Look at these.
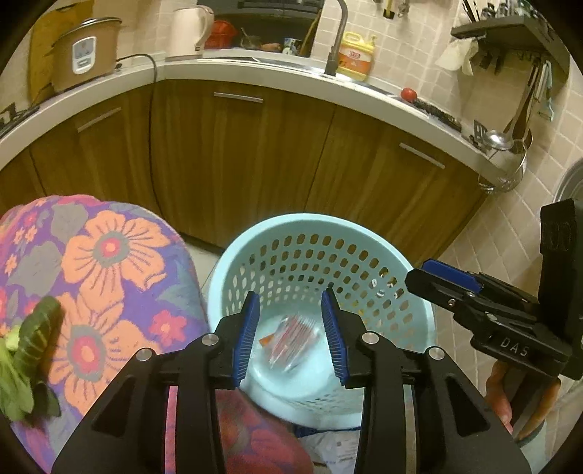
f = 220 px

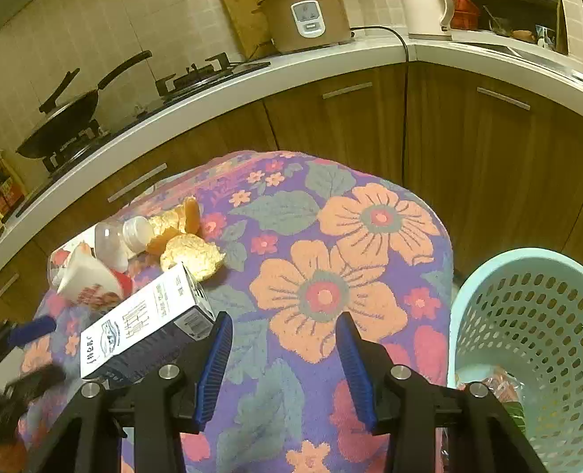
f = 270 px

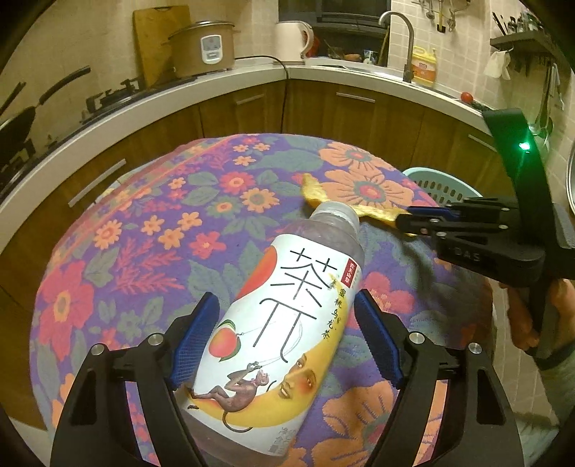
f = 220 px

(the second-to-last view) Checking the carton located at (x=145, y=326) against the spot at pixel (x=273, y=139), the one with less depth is the carton located at (x=145, y=326).
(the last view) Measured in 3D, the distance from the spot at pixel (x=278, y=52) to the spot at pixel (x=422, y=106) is 0.682 metres.
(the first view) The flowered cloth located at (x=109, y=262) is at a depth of 0.141 metres.
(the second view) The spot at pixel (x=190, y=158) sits 0.508 metres from the camera.
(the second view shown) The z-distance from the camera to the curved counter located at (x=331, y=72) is 0.519 metres.
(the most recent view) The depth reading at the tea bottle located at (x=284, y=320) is 0.095 metres.
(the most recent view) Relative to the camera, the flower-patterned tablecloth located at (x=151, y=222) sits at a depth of 0.229 metres.
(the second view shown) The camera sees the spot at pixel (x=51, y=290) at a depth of 0.346 metres.
